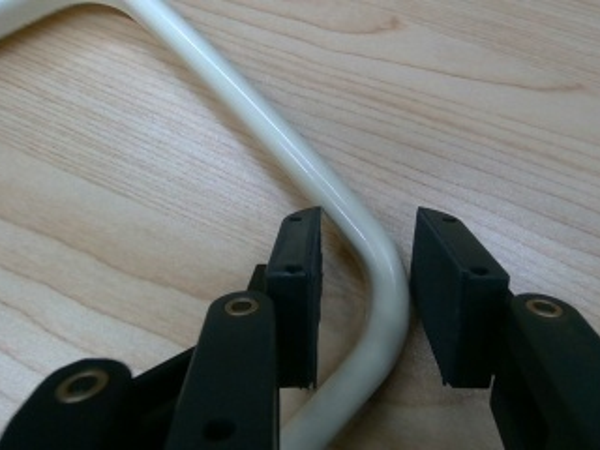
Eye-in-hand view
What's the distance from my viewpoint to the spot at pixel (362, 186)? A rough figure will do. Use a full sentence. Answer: The scene depth at the spot at pixel (362, 186) is 0.12 m.
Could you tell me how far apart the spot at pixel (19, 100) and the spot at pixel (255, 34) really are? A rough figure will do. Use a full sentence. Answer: A straight line from the spot at pixel (19, 100) to the spot at pixel (255, 34) would be 0.08 m long.
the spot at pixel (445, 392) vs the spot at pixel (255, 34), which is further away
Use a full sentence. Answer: Between the spot at pixel (445, 392) and the spot at pixel (255, 34), the more distant from the lens is the spot at pixel (255, 34).
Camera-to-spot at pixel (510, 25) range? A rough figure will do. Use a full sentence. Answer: From the lens, the spot at pixel (510, 25) is about 0.14 m away.
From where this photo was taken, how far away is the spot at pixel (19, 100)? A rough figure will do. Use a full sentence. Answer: The range from the camera to the spot at pixel (19, 100) is 0.13 m.
